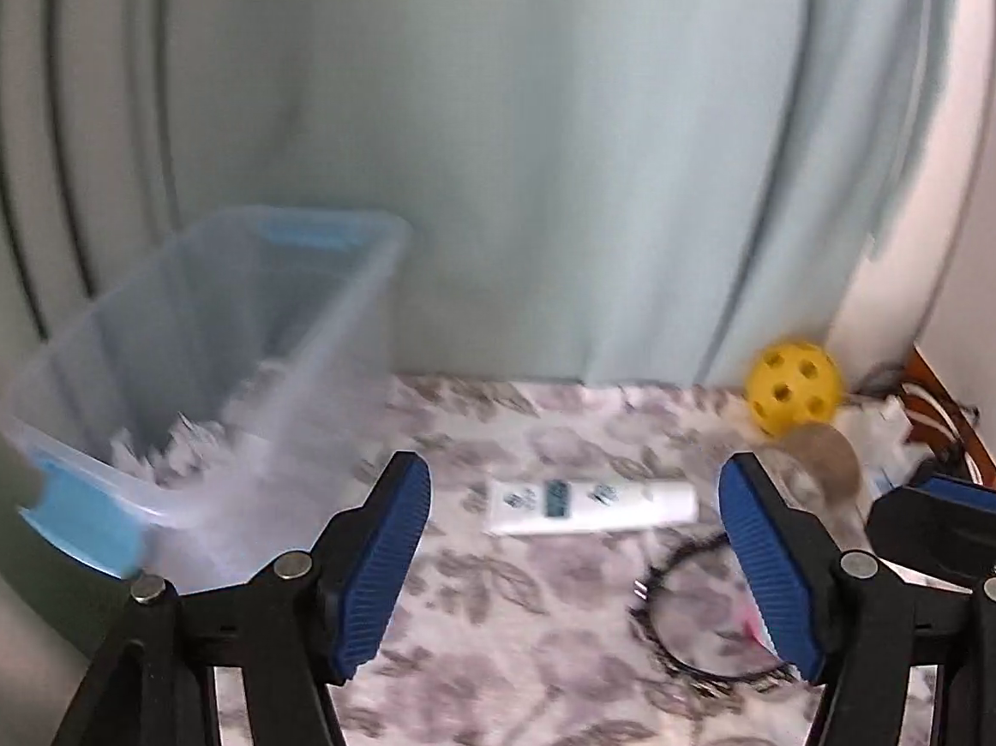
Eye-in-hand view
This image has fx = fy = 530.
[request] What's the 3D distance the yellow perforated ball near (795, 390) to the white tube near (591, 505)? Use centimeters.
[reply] Just about 19.5 centimeters.
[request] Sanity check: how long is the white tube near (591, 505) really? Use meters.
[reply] About 0.151 meters, I think.
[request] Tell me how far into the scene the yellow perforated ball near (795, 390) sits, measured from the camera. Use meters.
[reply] It's 0.411 meters away.
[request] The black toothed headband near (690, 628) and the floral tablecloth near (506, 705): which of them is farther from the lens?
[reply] The more distant is the black toothed headband.
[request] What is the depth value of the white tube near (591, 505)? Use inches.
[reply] Its depth is about 13.8 inches.
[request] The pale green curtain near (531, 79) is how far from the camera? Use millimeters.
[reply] 325 millimeters.
